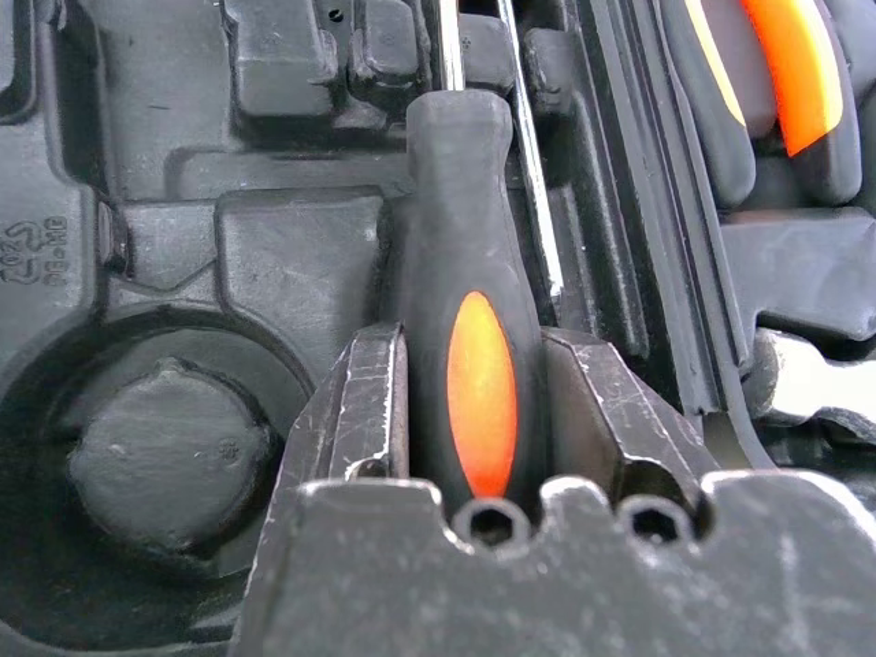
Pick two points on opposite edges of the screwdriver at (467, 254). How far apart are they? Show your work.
Real span ≈ 2.0 cm
Edges: (404, 260), (519, 250)
Span in pixels = √((519 − 404)² + (260 − 250)²) = 115 px
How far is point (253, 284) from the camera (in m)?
0.105
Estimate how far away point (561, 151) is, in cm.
13.6
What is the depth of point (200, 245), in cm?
11.2
